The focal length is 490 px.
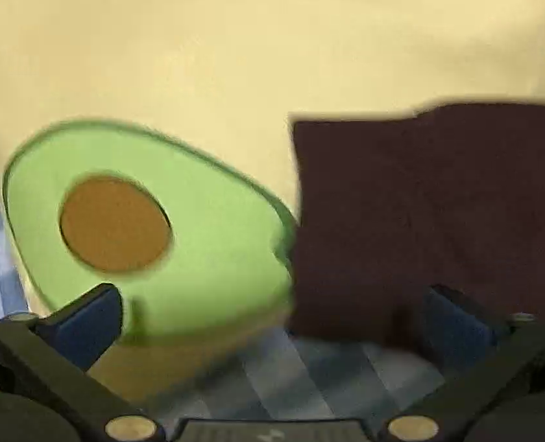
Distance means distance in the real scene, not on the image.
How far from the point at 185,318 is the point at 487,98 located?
0.545ft

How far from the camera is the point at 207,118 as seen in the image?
18.8 centimetres

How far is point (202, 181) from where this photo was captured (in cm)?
18.5

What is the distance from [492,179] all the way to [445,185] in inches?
0.95

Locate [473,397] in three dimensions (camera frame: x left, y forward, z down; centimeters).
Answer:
(-3.2, 6.9, 2.9)

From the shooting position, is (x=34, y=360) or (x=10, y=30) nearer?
(x=34, y=360)

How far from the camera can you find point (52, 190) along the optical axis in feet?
0.625

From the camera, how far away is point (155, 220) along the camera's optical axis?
18.2 centimetres

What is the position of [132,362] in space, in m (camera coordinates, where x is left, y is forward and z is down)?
(0.054, 0.179, 0.056)

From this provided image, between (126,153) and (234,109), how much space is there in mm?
48

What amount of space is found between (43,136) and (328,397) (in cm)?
17.2

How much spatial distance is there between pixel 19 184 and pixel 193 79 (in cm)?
9.4

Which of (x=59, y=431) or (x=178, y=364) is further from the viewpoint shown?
(x=178, y=364)

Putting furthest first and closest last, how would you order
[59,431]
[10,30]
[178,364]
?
[10,30], [178,364], [59,431]

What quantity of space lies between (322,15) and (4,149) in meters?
0.165

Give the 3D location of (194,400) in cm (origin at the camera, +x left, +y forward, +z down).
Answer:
(3.4, 20.3, 8.1)

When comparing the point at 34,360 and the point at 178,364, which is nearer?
the point at 34,360

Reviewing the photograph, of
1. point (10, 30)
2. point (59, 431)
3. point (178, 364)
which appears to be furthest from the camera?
point (10, 30)

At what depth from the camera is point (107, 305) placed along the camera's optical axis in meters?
0.128

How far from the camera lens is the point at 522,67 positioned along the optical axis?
21.0 centimetres

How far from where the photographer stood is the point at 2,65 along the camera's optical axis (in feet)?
0.735

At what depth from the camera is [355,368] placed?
20.6 cm

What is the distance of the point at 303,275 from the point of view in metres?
0.187
